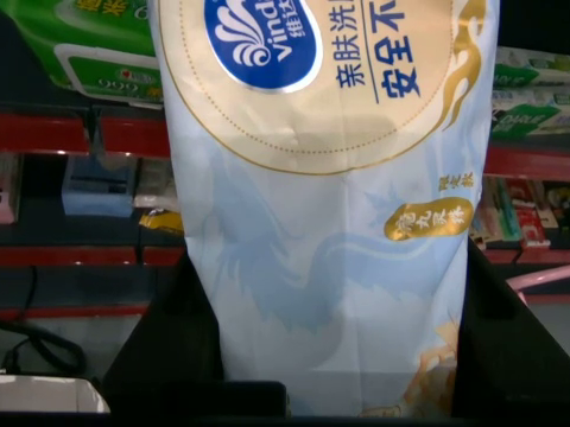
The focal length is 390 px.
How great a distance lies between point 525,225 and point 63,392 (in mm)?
1165

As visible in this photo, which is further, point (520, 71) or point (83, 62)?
point (520, 71)

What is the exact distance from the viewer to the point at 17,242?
0.704m

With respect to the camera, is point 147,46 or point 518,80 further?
point 518,80

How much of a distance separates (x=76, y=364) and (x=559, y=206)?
53.31 inches

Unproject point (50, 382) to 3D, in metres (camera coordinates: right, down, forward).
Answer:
(-0.555, 0.401, 0.926)

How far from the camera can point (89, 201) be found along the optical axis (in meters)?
0.720

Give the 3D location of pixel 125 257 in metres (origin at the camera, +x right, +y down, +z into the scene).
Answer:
(-0.310, 0.087, 0.757)

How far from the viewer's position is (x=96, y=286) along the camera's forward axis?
1.072 m

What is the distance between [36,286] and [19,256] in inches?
14.95

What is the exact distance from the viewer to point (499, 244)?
899 mm

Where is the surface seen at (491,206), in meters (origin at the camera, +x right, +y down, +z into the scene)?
(0.486, -0.015, 0.915)

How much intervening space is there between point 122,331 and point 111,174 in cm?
58.6

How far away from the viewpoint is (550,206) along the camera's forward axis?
0.974 m

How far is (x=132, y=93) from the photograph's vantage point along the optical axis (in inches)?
13.43

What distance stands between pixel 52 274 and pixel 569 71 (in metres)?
1.184

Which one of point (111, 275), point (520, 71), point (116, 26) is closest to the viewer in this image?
point (116, 26)

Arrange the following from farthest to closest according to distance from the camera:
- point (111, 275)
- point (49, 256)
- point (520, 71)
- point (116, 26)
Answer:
point (111, 275)
point (49, 256)
point (520, 71)
point (116, 26)

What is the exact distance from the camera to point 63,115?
14.22 inches

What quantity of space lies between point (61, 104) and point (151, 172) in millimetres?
407

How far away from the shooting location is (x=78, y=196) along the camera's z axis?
71.2 cm

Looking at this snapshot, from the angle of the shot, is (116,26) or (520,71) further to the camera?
(520,71)

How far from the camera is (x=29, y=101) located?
35.5cm
